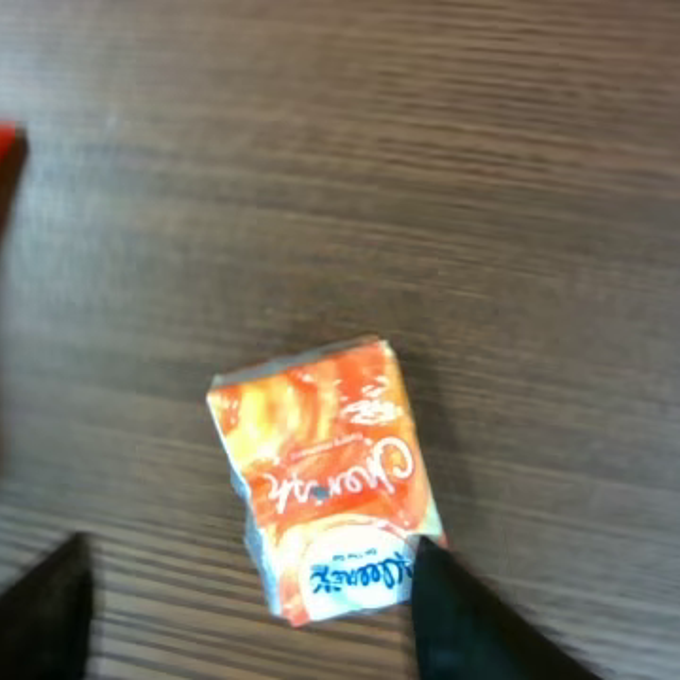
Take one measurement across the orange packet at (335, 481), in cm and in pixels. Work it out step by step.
Physical span ≈ 4.5 cm
Edge pixels: (247, 505), (421, 458)
Span in pixels = √((421 - 247)² + (505 - 458)²) = 180 px
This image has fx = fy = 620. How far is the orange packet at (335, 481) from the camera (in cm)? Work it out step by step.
Distance from the camera = focal length · physical span / span in pixels = 620 · 4.5 / 180 = 15.5 cm
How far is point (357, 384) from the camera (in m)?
0.154
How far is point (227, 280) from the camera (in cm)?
19.4
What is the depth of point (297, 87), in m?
0.185
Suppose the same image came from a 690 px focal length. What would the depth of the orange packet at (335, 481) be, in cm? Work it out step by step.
Distance from the camera = focal length · physical span / span in pixels = 690 · 4.5 / 180 = 17.2 cm
